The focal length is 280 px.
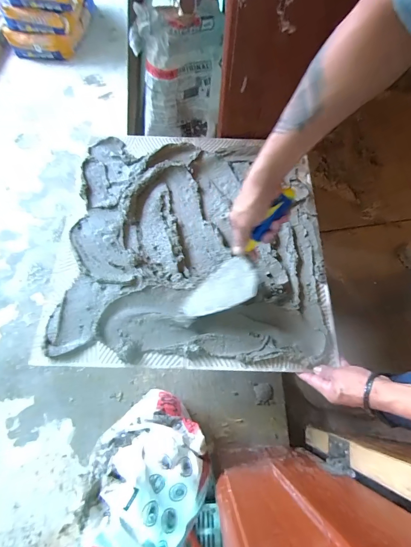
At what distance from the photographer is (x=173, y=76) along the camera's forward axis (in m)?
0.66

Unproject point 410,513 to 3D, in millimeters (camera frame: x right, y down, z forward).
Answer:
(279, 326, 401)

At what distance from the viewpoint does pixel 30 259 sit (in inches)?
36.34

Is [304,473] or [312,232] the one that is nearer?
[304,473]

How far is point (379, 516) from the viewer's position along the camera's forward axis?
0.39 m

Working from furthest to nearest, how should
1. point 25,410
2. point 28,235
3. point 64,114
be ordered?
point 64,114 > point 28,235 > point 25,410

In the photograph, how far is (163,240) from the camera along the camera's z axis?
2.022 feet

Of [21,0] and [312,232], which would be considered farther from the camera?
[21,0]

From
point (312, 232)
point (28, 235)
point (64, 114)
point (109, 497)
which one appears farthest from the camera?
point (64, 114)

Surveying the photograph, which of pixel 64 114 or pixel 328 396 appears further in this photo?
pixel 64 114

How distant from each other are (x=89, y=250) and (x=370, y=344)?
3.320 feet

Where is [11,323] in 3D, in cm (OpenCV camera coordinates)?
(-57.9, 14.6, 85.5)

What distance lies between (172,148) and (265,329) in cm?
50.1

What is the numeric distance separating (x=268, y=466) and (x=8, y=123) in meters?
1.40

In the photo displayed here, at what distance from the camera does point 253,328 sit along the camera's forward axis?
0.57 m

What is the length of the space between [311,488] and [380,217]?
41.44 inches

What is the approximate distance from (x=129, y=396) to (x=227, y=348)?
0.41 metres

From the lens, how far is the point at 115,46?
1.35m

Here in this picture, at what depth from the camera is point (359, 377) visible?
469mm

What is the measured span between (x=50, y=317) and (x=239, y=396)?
548 mm

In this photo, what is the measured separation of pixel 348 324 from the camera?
1099 mm

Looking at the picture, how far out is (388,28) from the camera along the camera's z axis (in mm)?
264

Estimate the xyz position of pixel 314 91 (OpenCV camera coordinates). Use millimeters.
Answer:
(127, -213, 315)
